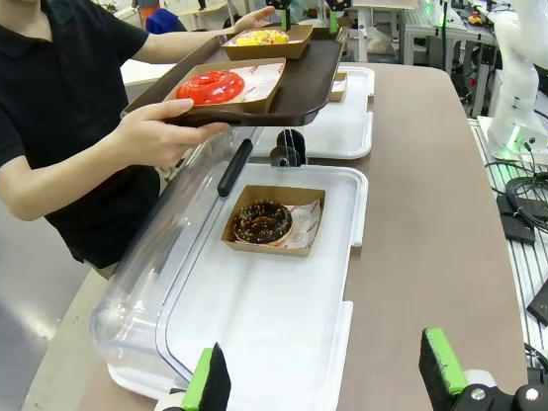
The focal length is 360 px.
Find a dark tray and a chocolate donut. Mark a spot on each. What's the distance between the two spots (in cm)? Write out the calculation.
Dark tray: at (307, 79), depth ≈ 50.5 cm
Chocolate donut: at (263, 222), depth ≈ 56.0 cm
Gap across the image ≈ 22.6 cm
Depth gap = 56.0 − 50.5 = 5.5 cm
Straight-line distance = √(gap across the image² + depth gap²) = √(22.6² + 5.5²) = 23.3 cm
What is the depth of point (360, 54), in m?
2.126
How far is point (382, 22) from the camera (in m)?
3.510
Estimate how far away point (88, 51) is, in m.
0.527
